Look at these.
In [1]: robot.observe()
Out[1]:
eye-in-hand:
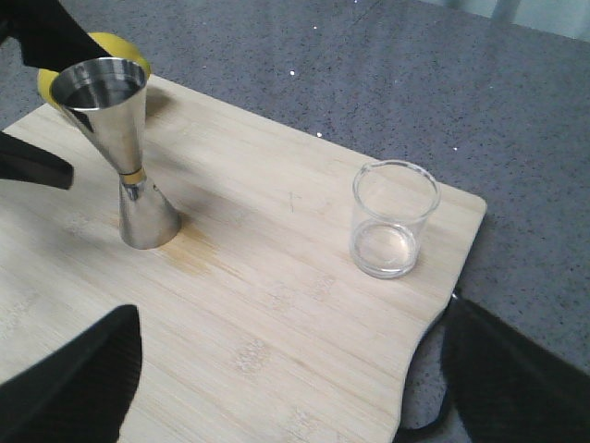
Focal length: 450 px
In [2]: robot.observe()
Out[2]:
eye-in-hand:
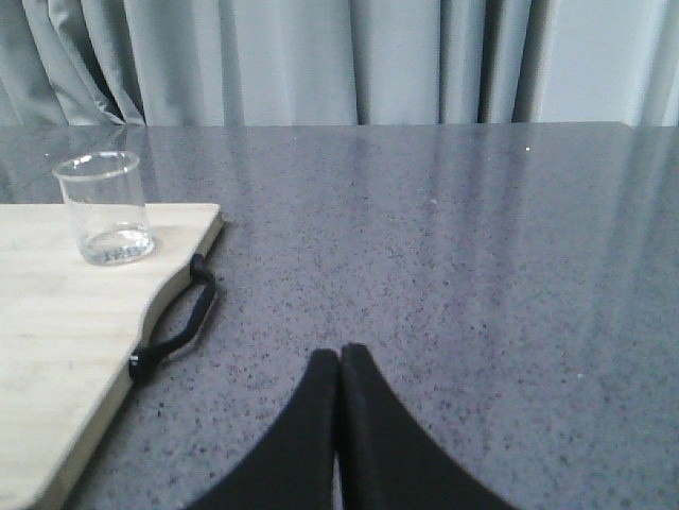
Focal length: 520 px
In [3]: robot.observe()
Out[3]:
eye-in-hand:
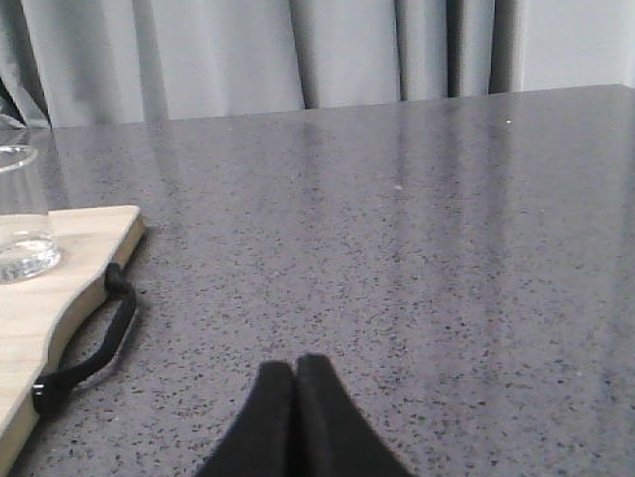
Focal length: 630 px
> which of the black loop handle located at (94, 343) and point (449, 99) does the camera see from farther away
Point (449, 99).
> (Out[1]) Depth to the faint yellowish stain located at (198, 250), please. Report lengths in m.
0.304 m.
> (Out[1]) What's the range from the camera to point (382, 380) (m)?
0.246 m.
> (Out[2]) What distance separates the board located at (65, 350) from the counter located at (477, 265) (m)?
0.253 m.
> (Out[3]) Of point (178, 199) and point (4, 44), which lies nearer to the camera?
Point (178, 199).
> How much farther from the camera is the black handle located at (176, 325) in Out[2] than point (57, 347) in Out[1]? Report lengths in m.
0.040 m.
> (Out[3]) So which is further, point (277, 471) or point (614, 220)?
Point (614, 220).
